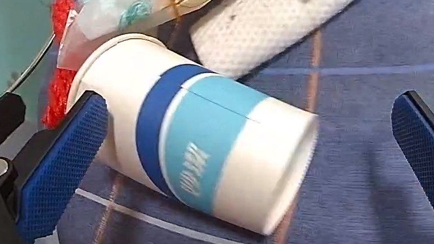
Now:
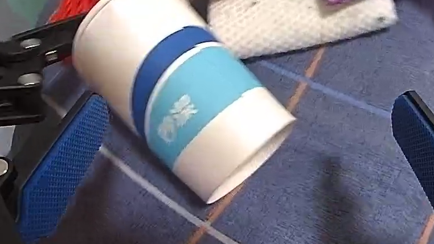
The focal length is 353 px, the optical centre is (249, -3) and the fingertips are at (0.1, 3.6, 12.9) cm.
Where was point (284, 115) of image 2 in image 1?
[302, 116]
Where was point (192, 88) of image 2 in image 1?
[196, 131]
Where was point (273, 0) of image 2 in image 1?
[251, 6]
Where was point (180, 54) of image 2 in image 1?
[170, 100]
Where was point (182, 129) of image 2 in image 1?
[204, 177]
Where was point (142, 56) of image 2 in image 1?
[135, 116]
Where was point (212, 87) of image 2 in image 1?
[216, 122]
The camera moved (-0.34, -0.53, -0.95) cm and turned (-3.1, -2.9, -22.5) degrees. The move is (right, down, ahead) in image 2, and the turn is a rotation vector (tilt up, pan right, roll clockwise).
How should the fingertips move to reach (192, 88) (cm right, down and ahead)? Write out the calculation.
Same point in image 1: (196, 131)
Lens distortion: too large to triangulate
Depth ≈ 12.4 cm
Right of the camera = (x - centre x) · depth / focal length = (192 - 249) · 12.4 / 353 = -2.0 cm
Down from the camera = (y - centre y) · depth / focal length = (88 - (-3)) · 12.4 / 353 = 3.2 cm
From the fingertips = (right, down, depth) - fingertips = (-2.0, 3.2, 12.4) - (0.1, 3.6, 12.9) = (-2.1, -0.4, -0.5) cm
Between the fingers? maybe
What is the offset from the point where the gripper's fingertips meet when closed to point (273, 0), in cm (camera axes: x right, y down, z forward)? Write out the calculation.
Same point in image 1: (251, 6)
Lens distortion: small
With the camera's turn undone = (251, 6) rotated by (3.1, 2.9, 22.5) degrees = (269, -9)
Shift in y = -9 - 0 = -9 px, too small to triangulate
Depth ≈ 20.0 cm
Right of the camera = (x - centre x) · depth / focal length = (273 - 249) · 20.0 / 353 = 1.4 cm
Down from the camera = (y - centre y) · depth / focal length = (0 - (-3)) · 20.0 / 353 = 0.2 cm
From the fingertips = (right, down, depth) - fingertips = (1.4, 0.2, 20.0) - (0.1, 3.6, 12.9) = (1.3, -3.4, 7.1) cm
Between the fingers? no
